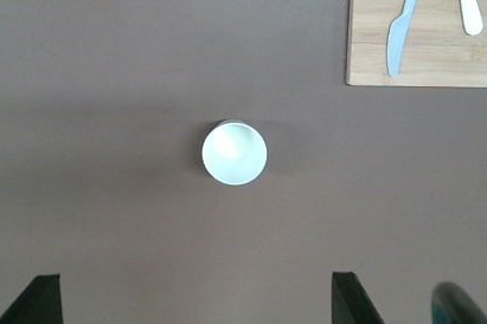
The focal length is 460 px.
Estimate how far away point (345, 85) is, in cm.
61.5
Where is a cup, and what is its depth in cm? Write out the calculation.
Position in the image: (232, 147)
Edges: (212, 131), (256, 175)
Apparent size = sqrt((256 - 212)**2 + (175 - 131)**2) = 62 px
Actual size ~ 7.5 cm
Distance from the camera = focal length * actual size / apparent size = 460 * 7.5 / 62 = 55.6 cm
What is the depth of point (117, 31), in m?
0.602
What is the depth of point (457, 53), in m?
0.599
